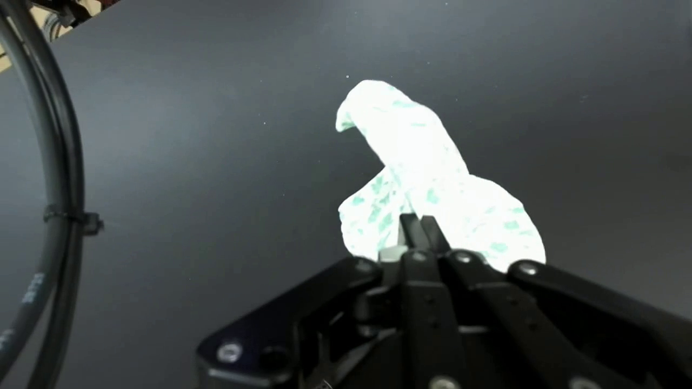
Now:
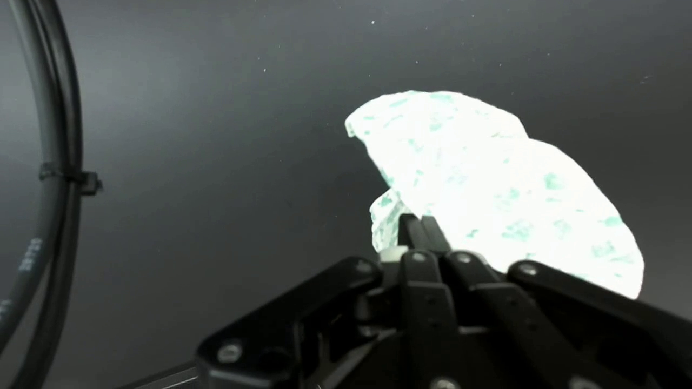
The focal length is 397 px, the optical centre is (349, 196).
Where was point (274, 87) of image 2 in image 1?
[272, 135]
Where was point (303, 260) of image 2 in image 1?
[308, 277]
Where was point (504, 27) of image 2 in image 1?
[454, 68]
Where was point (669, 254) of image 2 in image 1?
[631, 246]
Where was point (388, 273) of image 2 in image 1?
on the gripper
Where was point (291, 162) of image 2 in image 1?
[290, 195]
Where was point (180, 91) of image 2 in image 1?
[197, 145]
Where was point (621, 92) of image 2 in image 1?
[563, 110]
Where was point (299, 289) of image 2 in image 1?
on the gripper
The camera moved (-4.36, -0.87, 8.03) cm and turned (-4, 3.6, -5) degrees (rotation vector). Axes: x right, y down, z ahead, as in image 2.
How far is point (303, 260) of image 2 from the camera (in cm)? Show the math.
Same point in image 1: (308, 277)
Lens distortion: small
With the camera's turn undone = (308, 277) rotated by (4, -3.6, 5) degrees = (278, 244)
Parallax in x = 278 - 303 = -25 px
Pixels from centre = 278 - 349 = -71 px
Depth = (focal length * move right - pixels from centre * move ahead) / parallax = (397 * (-4.36) - (-71) * 8.03) / (-25) = (-1730.92 - (-570.13)) / (-25) = -1160.79 / (-25) = 46.4 cm
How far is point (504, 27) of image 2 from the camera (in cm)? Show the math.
Same point in image 1: (454, 68)
Lens distortion: small
With the camera's turn undone = (454, 68) rotated by (4, -3.6, 5) degrees = (442, 48)
Parallax in x = 442 - 504 = -62 px
Pixels from centre = 442 - 349 = 93 px
Depth = (focal length * move right - pixels from centre * move ahead) / parallax = (397 * (-4.36) - 93 * 8.03) / (-62) = (-1730.92 - 746.79) / (-62) = -2477.71 / (-62) = 40.0 cm
